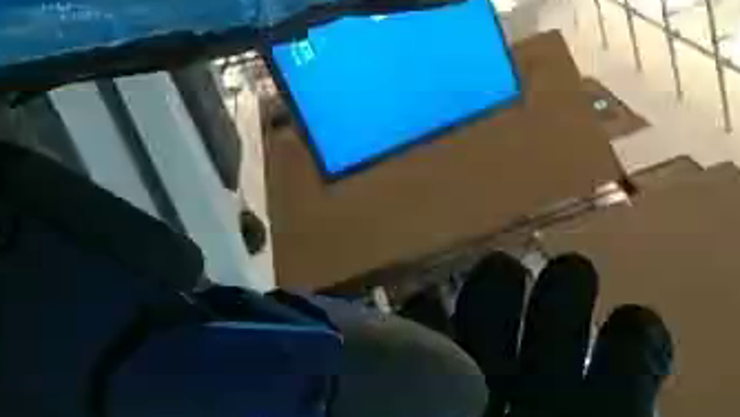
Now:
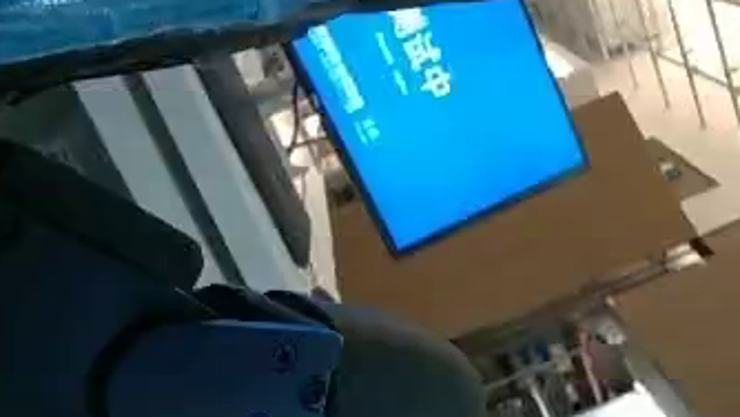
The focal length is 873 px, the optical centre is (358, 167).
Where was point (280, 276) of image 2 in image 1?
[208, 198]
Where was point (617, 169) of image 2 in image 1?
[552, 107]
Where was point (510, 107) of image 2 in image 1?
[449, 37]
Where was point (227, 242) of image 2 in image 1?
[154, 162]
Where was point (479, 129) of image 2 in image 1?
[417, 58]
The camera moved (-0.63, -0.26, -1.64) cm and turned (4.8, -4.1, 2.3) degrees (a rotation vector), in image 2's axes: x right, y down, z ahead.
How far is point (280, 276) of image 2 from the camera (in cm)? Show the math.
Same point in image 1: (208, 198)
Lens distortion: small
With the camera's turn undone = (208, 198) rotated by (-4.8, 4.1, -2.3) degrees = (274, 276)
Parallax in x = 274 - 280 = -6 px, too small to triangulate
Depth by eye ~ 115.0 cm
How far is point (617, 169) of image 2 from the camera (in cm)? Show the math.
Same point in image 1: (552, 107)
Lens distortion: small
With the camera's turn undone = (552, 107) rotated by (-4.8, 4.1, -2.3) degrees = (617, 171)
Parallax in y = 171 - 169 = 2 px, too small to triangulate
Depth by eye ~ 311.9 cm
